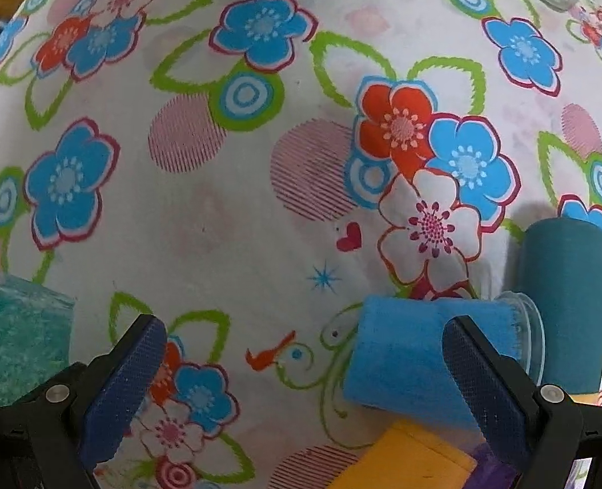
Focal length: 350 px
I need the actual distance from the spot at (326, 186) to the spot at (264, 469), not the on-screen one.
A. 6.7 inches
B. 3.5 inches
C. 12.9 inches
A
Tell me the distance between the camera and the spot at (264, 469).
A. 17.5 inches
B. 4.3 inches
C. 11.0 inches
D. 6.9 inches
D
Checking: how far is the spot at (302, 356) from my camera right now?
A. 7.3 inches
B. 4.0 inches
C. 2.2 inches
A
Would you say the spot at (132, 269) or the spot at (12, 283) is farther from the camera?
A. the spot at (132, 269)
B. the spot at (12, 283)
A
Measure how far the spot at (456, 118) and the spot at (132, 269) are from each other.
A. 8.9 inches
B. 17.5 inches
A
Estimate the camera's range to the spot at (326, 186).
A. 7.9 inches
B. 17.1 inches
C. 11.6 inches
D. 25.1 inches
A
